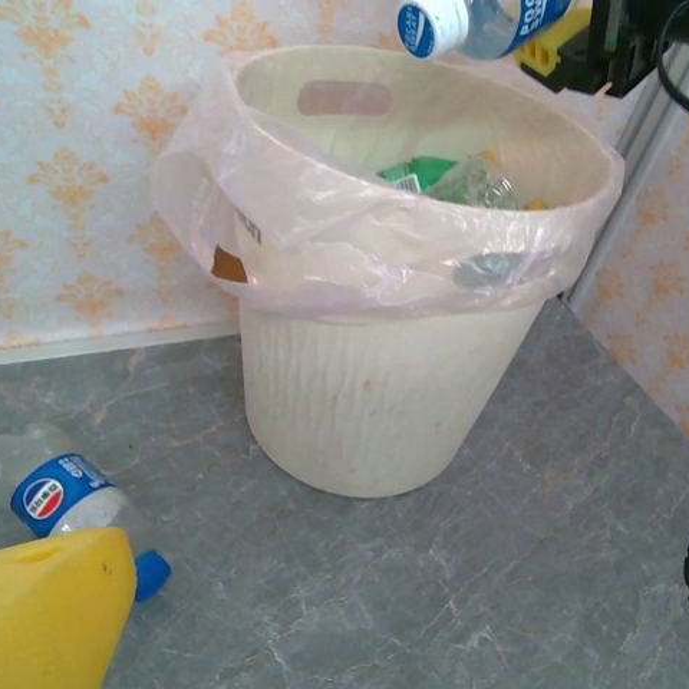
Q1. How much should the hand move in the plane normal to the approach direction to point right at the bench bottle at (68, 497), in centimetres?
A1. Left 22.9 centimetres, down 18.7 centimetres.

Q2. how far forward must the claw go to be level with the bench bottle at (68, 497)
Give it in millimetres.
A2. Approx. 225 millimetres.

